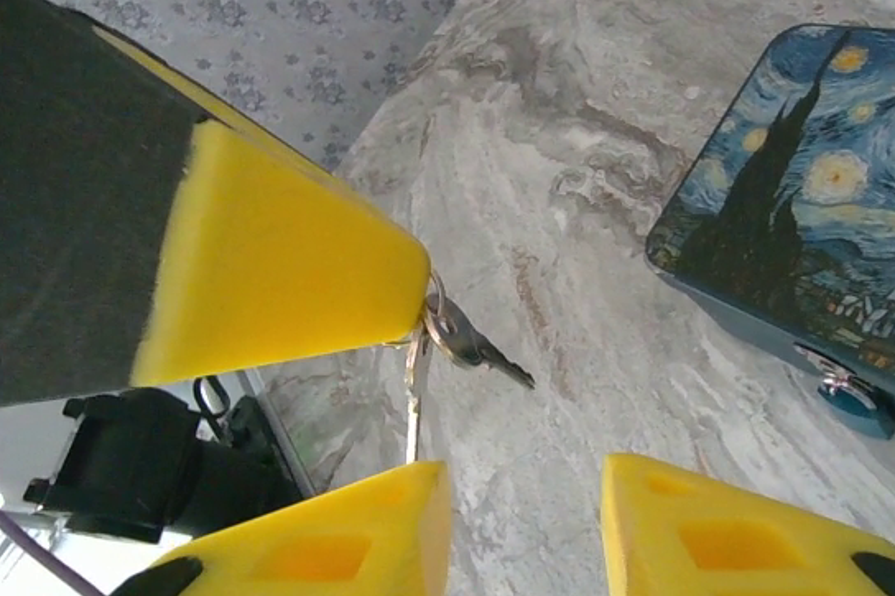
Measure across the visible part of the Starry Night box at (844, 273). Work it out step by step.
Actual size ≈ 15.9 cm
Edge pixels: (844, 27), (844, 420)
Apparent size = 420 − 27 = 393 px
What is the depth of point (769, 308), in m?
0.230
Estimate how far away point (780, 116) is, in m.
0.264
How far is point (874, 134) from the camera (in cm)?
23.5
